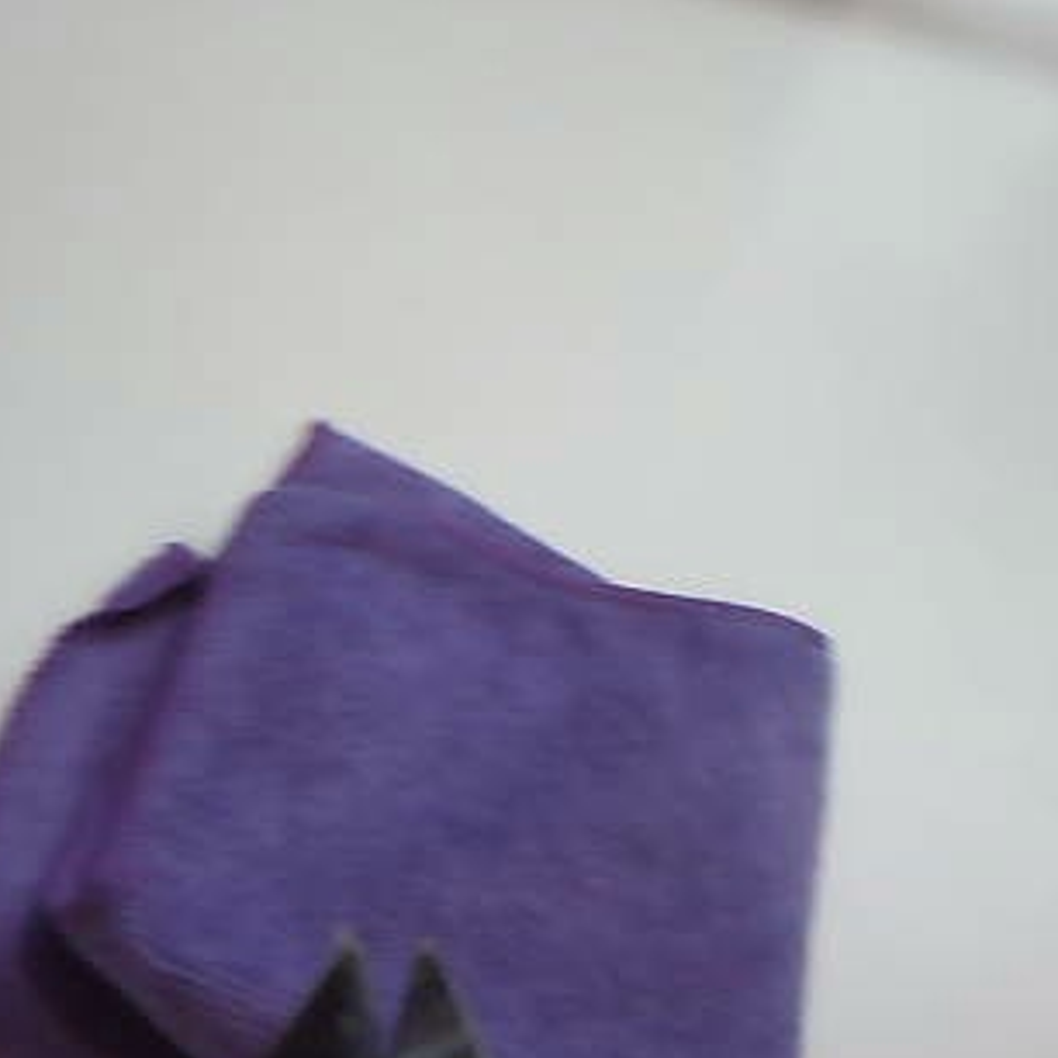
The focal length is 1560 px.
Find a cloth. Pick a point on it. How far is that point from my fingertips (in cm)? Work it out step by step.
Where the fingertips would meet: at (384, 1013), depth ≈ 9.5 cm
Cloth: at (440, 810), depth ≈ 30.8 cm
Forward = object depth − fingertip depth = 30.8 − 9.5 = 21.3 cm
Right of the fingertips ≈ -1.0 cm
Down from the fingertips ≈ 4.6 cm
Total distance = √(forward² + right² + down²) = √(21.3² + (-1.0)² + 4.6²) = 21.8 cm
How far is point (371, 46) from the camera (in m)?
0.52
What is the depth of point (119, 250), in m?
0.40
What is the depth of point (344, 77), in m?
0.51
